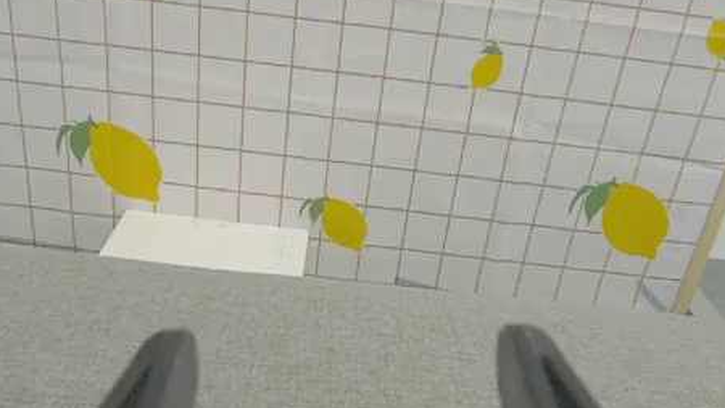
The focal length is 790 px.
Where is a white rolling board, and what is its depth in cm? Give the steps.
Pixel: (200, 242)
Opposite edges: (112, 232), (304, 255)
Span in pixels = √((304 − 112)² + (255 − 232)²) = 193 px
Real span ≈ 22.0 cm
Distance from the camera = focal length × real span ÷ span in pixels = 790 × 22.0 ÷ 193 = 90.1 cm
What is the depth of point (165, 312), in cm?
37.5
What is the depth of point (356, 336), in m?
0.369
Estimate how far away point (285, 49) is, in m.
0.829
